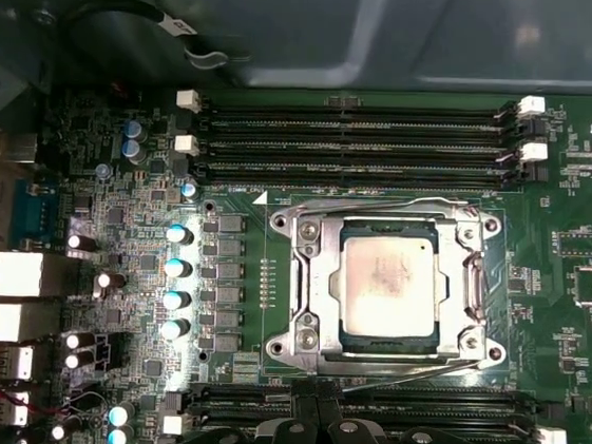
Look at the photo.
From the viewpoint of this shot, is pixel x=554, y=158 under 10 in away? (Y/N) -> Y
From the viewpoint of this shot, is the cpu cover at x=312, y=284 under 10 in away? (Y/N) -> Y
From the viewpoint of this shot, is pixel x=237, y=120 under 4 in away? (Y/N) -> N
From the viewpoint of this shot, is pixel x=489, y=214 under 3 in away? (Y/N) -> N
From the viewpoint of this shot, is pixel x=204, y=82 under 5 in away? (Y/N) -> N
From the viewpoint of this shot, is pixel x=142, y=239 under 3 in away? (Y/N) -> N
